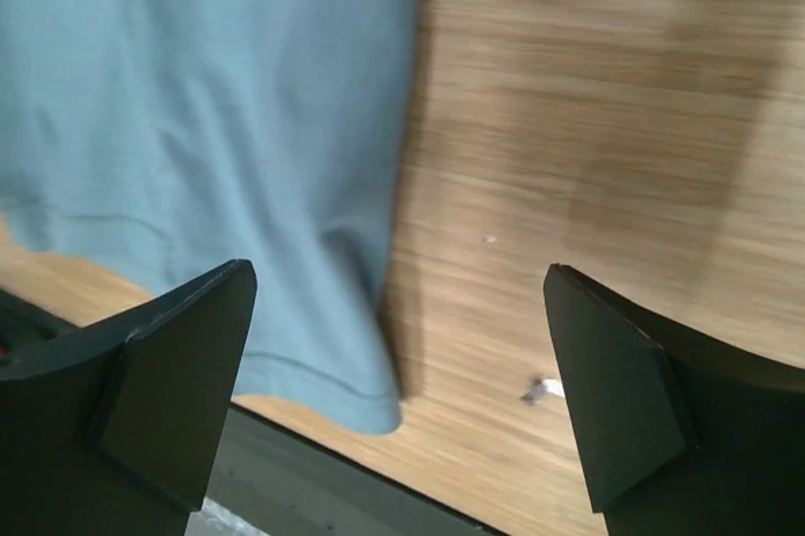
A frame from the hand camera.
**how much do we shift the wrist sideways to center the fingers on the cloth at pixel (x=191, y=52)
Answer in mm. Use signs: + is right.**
-78

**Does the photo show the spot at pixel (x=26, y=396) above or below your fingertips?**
below

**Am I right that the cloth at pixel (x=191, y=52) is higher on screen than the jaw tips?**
yes

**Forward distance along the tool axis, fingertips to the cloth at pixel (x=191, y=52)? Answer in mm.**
90

